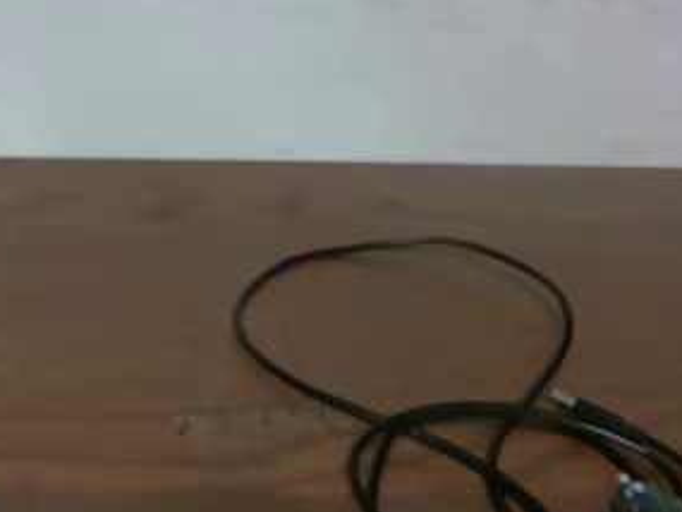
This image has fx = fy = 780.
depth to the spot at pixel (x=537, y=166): 66.5 cm
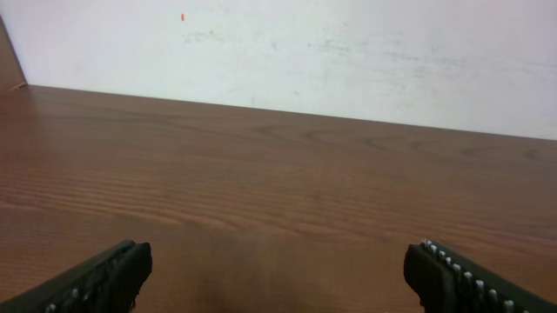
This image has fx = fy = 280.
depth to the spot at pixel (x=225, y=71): 56.5 cm
